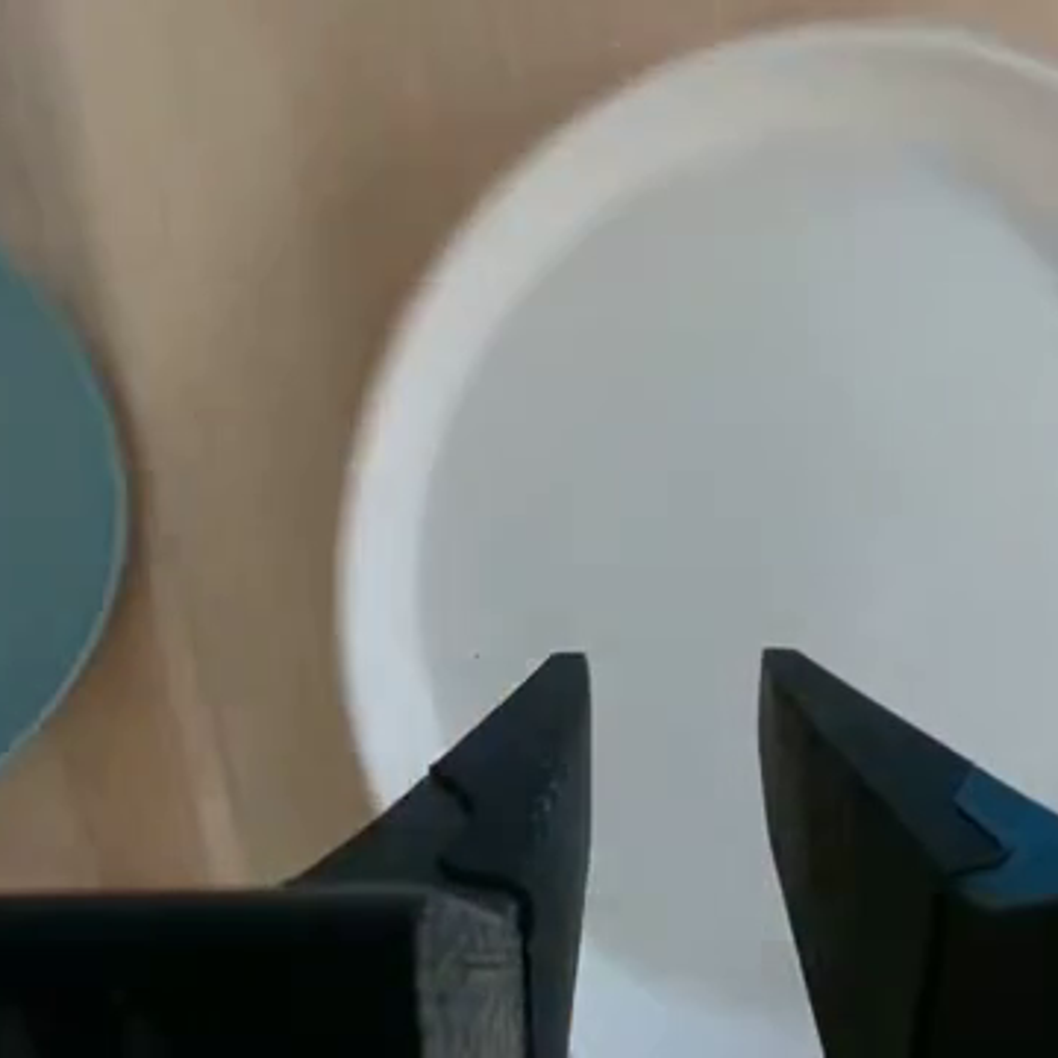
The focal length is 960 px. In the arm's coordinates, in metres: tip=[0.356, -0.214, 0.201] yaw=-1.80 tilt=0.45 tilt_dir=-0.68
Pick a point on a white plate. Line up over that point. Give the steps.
White plate: pixel (868, 504)
Going straight down, the gripper lands at: (494, 613)
Gap right in the image ≈ 0.051 m
Gap up in the image ≈ 0.026 m
Image right, in the arm's axes = (cos(yaw), sin(yaw)) = (cos(-1.80), sin(-1.80)) = (-0.227, -0.974)
Image up, in the arm's axes = (-sin(yaw), cos(yaw)) = (0.974, -0.227)
Move = gap right * image right + gap up * image up = 0.051 * (-0.227, -0.974) + 0.026 * (0.974, -0.227) = (0.014, -0.056) m
Goal = tip + move = (0.356, -0.214) + (0.014, -0.056) = (0.370, -0.270) m
Length of the move = sqrt(0.014^2 + (-0.056)^2) = 0.058 m
Lined up before moving (within 0.02 m)? 0.058 >= 0.02, so no
